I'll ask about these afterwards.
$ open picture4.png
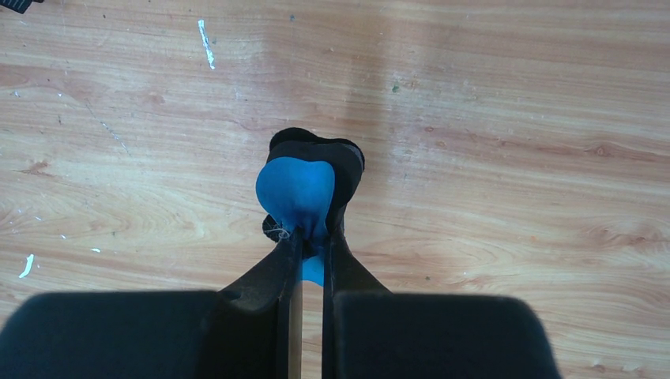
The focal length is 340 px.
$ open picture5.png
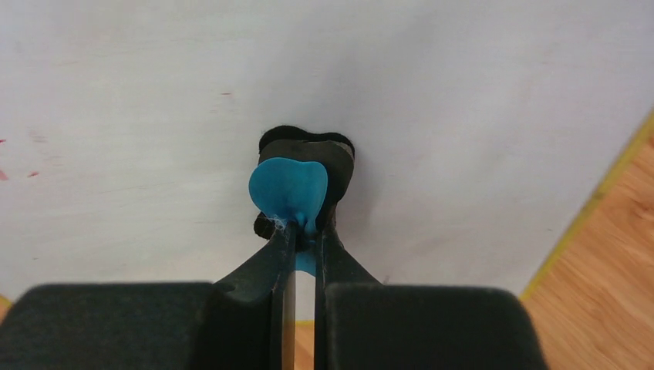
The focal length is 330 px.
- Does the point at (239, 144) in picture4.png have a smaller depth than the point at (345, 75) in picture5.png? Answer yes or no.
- No.
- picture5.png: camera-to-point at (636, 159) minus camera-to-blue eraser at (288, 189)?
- Approx. 175 mm.
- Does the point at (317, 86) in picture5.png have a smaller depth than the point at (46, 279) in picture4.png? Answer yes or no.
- Yes.
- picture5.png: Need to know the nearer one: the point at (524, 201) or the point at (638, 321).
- The point at (524, 201).
